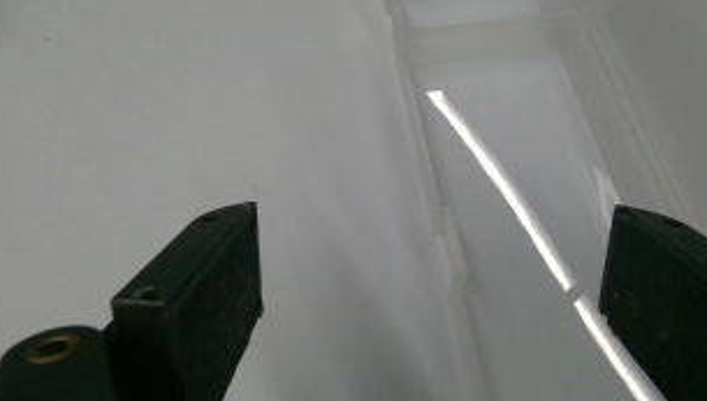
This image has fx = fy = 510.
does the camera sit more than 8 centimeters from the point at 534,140 Yes
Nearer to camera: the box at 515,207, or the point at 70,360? In this photo, of the box at 515,207 and the point at 70,360, the one closer to the camera is the point at 70,360.
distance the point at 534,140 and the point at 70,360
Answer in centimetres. Measured in 3D, the distance from the point at 534,140 to the point at 70,360 is 16.7 centimeters.
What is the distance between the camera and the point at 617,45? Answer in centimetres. In camera coordinates, the point at 617,45 has a depth of 20.7 centimeters.
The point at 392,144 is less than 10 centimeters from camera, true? No
